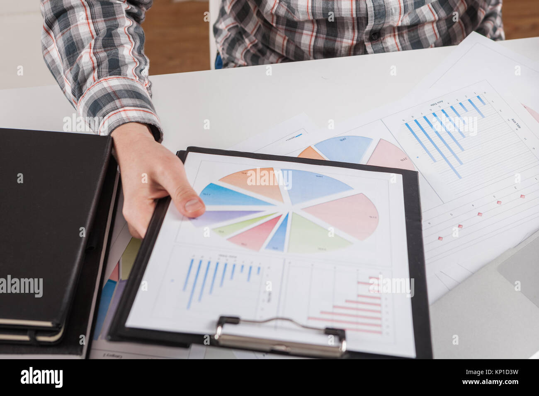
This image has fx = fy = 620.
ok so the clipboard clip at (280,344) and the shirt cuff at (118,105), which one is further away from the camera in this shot shirt cuff
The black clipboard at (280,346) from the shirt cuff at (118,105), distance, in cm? 30.1
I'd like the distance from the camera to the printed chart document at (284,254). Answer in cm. 49.6
